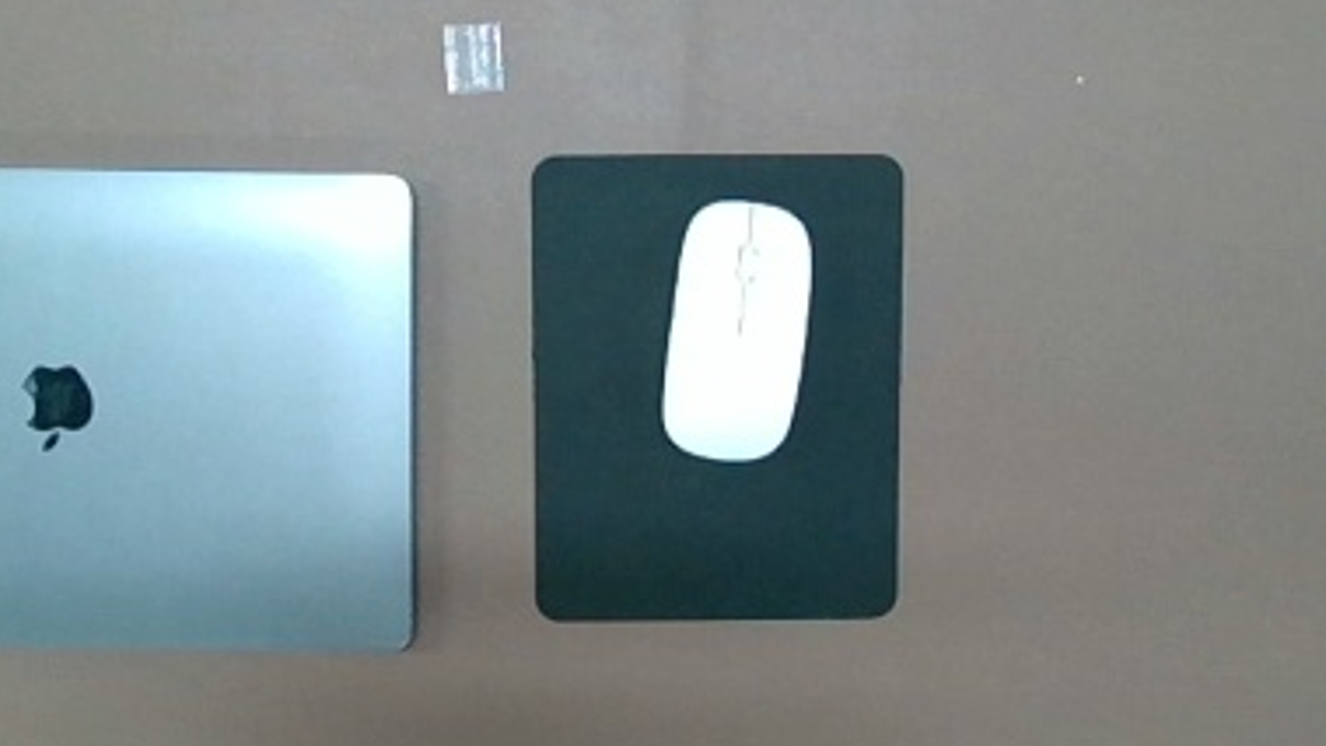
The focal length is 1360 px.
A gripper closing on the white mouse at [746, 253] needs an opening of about 57 mm.
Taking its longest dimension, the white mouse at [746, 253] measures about 114 mm.
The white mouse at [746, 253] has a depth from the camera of 596 mm.
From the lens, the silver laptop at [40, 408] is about 589 mm away.
